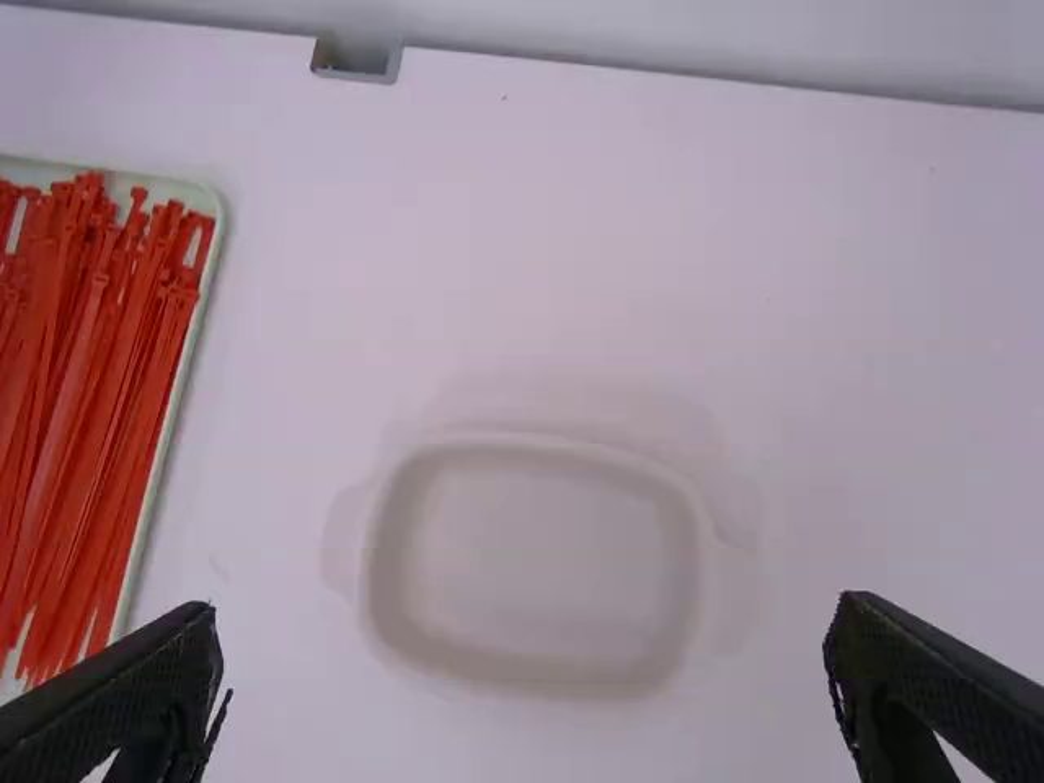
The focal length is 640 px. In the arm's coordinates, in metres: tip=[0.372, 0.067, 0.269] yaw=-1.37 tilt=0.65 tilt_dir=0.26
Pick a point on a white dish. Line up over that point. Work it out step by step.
White dish: at (545, 563)
Where the gripper would land: (552, 550)
Gap right in the image ~ -0.004 m
Gap up in the image ~ -0.007 m
Image right, in the arm's axes = (cos(yaw), sin(yaw)) = (cos(-1.37), sin(-1.37)) = (0.199, -0.980)
Image up, in the arm's axes = (-sin(yaw), cos(yaw)) = (0.980, 0.199)
Move = gap right * image right + gap up * image up = -0.004 * (0.199, -0.980) + (-0.007) * (0.980, 0.199) = (-0.008, 0.003) m
Goal = tip + move = (0.372, 0.067) + (-0.008, 0.003) = (0.364, 0.070) m
Length of the move = sqrt((-0.008)**2 + 0.003**2) = 0.009 m
Lined up before the move (within 0.02 m)? 0.009 < 0.02, so yes
